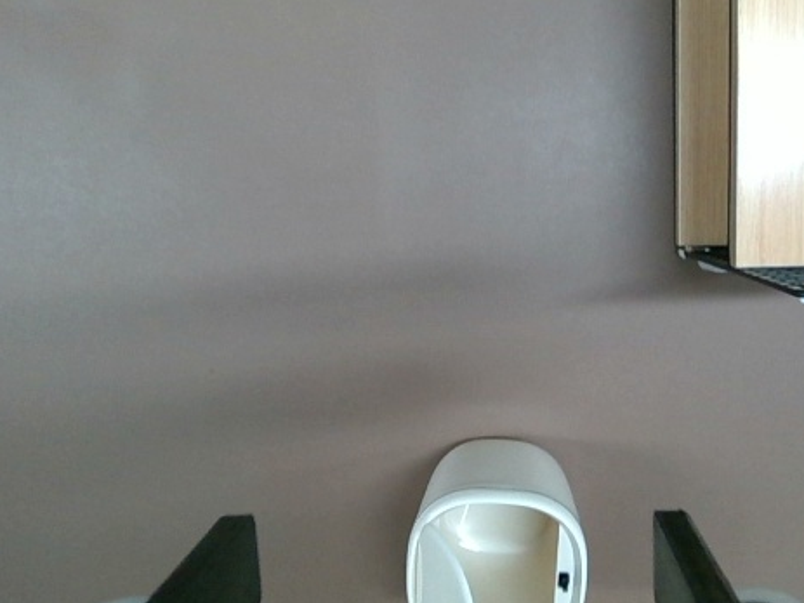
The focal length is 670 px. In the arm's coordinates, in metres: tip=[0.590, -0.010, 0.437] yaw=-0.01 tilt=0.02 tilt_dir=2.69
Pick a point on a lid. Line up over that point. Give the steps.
Lid: at (445, 602)
Going straight down, the gripper lands at: (505, 277)
Gap right in the picture ≈ -0.045 m
Gap up in the picture ≈ -0.216 m
Picture right, in the arm's axes = (cos(yaw), sin(yaw)) = (cos(-0.01), sin(-0.01)) = (1.000, -0.010)
Picture up, in the arm's axes = (-sin(yaw), cos(yaw)) = (0.010, 1.000)
Move = gap right · picture right + gap up · picture up = -0.045 · (1.000, -0.010) + (-0.216) · (0.010, 1.000) = (-0.047, -0.216) m
Target = tip + move = (0.590, -0.010) + (-0.047, -0.216) = (0.543, -0.226) m
Distance to move = √((-0.047)² + (-0.216)²) = 0.221 m
Lined up to begin with (within 0.02 m)? 0.221 ≥ 0.02, so no
